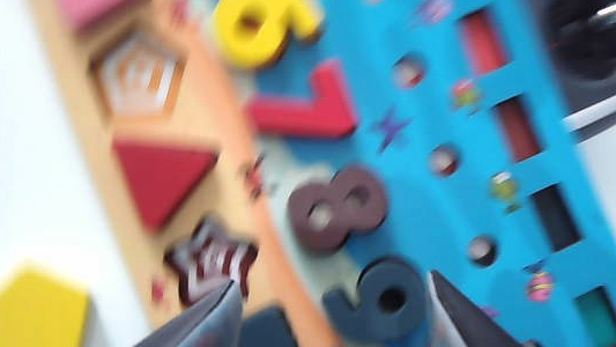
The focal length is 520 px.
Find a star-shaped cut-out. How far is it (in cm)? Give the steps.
Position in the image: (212, 259)
Edge pixels: (167, 264), (256, 252)
Size in the image = √((256 - 167)² + (264 - 252)²) = 90 px
Physical size ≈ 3.5 cm
Distance = focal length · physical size / size in the image = 520 · 3.5 / 90 = 20.2 cm
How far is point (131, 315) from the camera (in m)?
0.208
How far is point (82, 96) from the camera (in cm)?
20.5
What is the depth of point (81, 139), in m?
0.204
